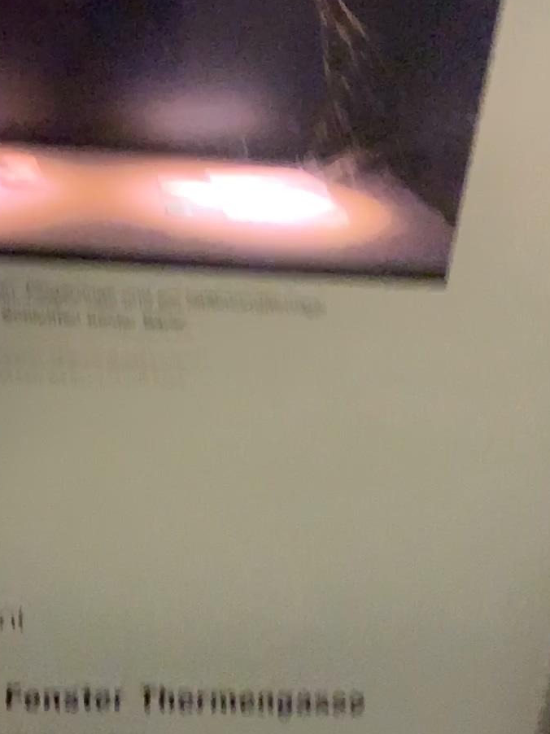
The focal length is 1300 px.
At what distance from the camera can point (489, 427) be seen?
0.59 meters

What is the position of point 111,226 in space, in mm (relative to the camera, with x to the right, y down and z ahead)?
(-76, -65, 603)

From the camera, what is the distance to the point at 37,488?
0.57 m

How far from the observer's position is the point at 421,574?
0.62 meters

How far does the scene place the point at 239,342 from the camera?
0.56m

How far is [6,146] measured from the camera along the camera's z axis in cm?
73

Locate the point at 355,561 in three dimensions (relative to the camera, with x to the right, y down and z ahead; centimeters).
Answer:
(4, 9, 61)

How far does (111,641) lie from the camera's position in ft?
1.97

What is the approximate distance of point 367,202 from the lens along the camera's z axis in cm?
72

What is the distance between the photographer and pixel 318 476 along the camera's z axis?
589mm

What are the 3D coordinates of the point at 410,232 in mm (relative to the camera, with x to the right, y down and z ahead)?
(65, -65, 644)

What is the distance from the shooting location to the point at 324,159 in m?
0.76
